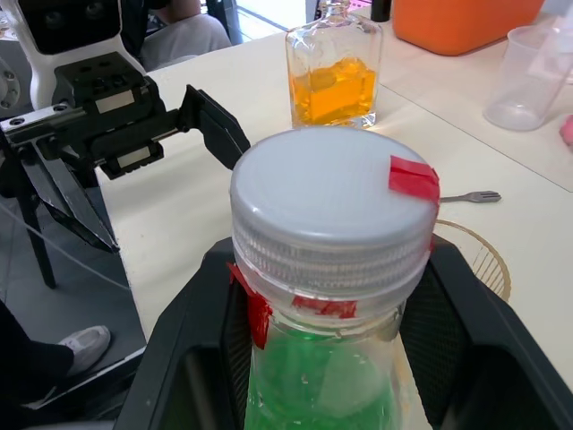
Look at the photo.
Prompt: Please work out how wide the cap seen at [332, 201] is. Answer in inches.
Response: about 1.3 in

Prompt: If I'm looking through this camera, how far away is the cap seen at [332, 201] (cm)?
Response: about 5.8 cm

